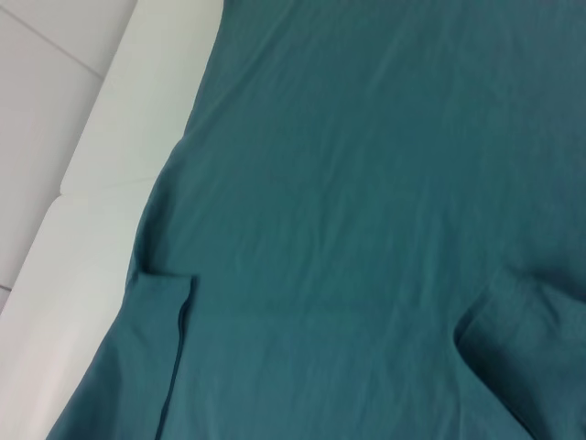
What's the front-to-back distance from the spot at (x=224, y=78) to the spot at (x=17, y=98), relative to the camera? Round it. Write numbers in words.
twenty centimetres

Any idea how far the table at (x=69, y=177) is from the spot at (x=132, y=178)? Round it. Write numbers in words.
twenty-one centimetres

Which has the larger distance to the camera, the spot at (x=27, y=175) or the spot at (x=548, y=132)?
the spot at (x=27, y=175)

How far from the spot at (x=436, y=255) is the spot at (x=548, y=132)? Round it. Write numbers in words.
eleven centimetres

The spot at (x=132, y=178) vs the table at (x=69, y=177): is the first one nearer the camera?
yes

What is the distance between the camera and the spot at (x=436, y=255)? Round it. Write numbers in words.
thirty-eight centimetres

